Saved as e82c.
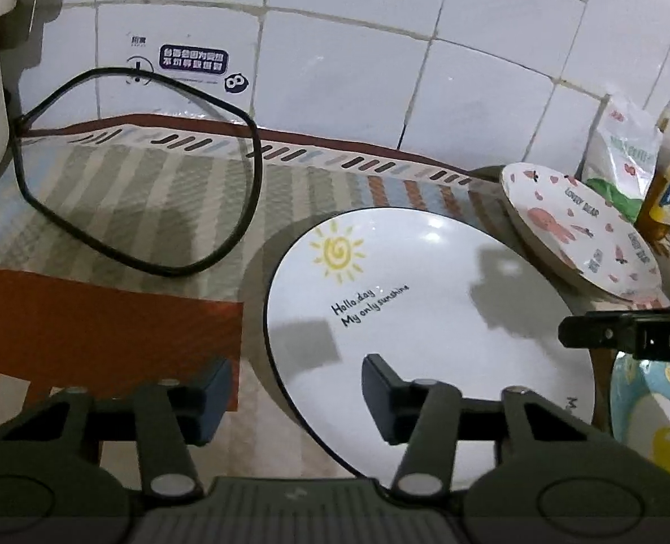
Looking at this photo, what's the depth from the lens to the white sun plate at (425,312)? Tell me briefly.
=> Estimated at 26.0 centimetres.
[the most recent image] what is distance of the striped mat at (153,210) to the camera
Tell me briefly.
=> It's roughly 27.6 centimetres from the lens.
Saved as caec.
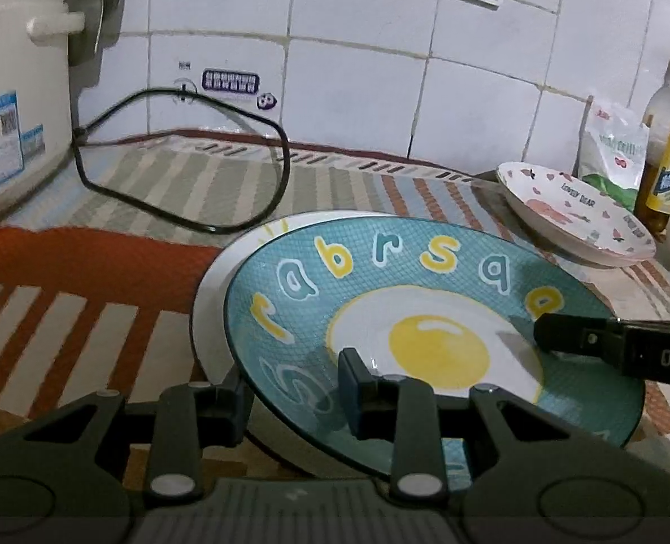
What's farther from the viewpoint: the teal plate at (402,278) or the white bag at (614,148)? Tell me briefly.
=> My answer is the white bag.
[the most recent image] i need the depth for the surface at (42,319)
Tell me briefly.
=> 19.9 centimetres.
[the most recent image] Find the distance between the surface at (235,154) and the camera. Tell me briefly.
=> I'd say 41.2 centimetres.
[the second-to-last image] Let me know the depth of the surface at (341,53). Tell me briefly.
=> I'd say 34.0 centimetres.
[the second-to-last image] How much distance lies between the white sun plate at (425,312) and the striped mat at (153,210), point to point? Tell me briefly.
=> Somewhere around 19.6 centimetres.
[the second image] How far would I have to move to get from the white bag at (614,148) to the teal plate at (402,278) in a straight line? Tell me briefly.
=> I get 42.4 centimetres.
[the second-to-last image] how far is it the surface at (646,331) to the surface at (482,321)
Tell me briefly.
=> Around 12.1 centimetres, point to point.
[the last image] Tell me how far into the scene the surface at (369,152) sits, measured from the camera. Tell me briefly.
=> Estimated at 46.4 centimetres.
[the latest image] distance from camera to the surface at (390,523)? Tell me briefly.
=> It's about 5.2 centimetres away.
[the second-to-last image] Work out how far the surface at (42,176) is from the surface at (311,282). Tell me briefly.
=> Around 24.0 centimetres, point to point.
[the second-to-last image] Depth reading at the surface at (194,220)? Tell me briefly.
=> Somewhere near 27.9 centimetres.
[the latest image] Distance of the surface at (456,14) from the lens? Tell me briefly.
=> Depth: 37.9 centimetres.
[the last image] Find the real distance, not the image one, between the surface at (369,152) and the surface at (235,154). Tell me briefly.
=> Best guess: 15.0 centimetres.
